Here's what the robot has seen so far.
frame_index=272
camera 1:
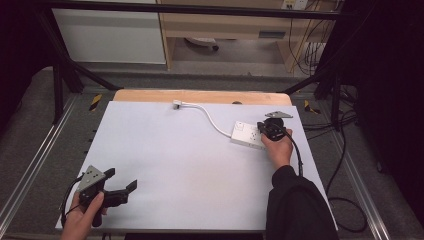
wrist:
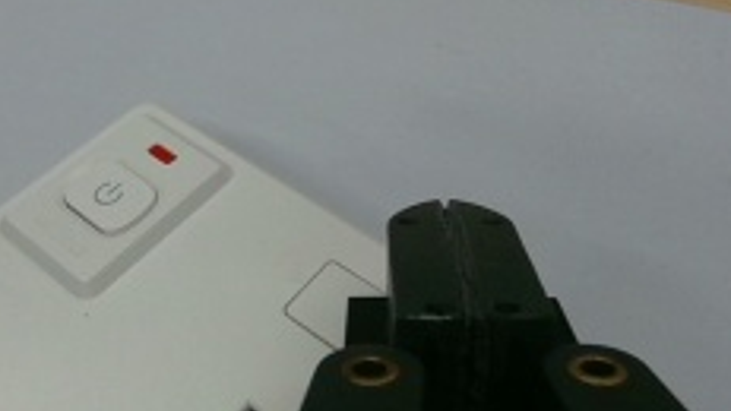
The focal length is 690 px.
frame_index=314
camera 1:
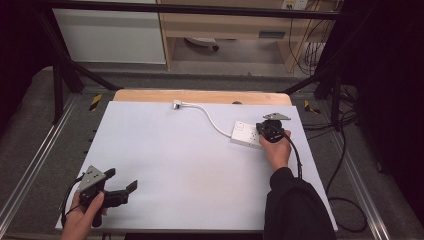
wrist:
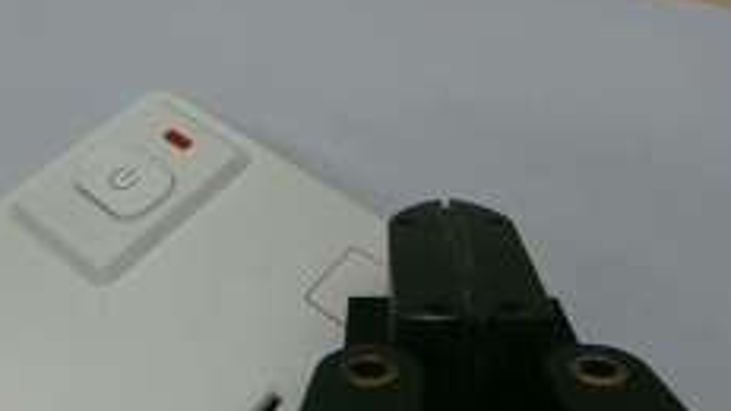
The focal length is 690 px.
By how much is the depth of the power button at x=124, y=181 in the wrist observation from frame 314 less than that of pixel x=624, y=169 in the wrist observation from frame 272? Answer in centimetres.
3.8 centimetres.
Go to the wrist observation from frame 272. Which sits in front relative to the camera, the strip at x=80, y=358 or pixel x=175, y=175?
The strip at x=80, y=358.
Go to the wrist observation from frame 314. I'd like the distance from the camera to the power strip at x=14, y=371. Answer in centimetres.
11.1 centimetres.
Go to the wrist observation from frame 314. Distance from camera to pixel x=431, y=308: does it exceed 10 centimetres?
Nope.
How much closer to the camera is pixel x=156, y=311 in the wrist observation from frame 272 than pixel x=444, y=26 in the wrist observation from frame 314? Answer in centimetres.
8.2 centimetres.
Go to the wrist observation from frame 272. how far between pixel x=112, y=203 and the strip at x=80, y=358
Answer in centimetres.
3.2 centimetres.
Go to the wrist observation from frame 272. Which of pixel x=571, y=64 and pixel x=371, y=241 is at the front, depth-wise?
Pixel x=371, y=241.
